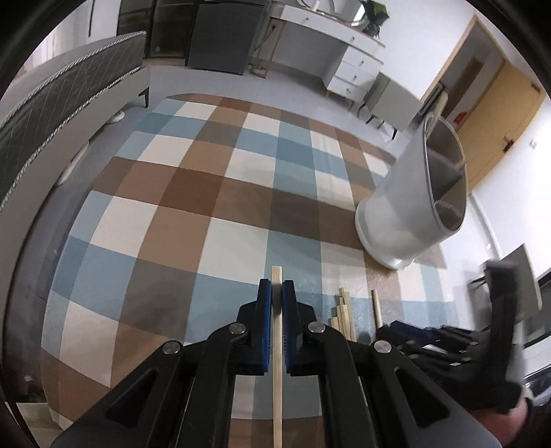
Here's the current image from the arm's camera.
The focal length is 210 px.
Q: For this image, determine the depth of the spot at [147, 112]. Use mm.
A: I'd estimate 809mm.
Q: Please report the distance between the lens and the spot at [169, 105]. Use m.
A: Around 0.309m.
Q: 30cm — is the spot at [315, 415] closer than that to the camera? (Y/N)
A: Y
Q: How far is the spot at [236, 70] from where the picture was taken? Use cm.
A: About 130.3cm from the camera.
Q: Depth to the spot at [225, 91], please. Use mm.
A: Depth: 1108mm.
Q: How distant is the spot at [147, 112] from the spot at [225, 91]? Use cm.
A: Best guess: 53.1cm.
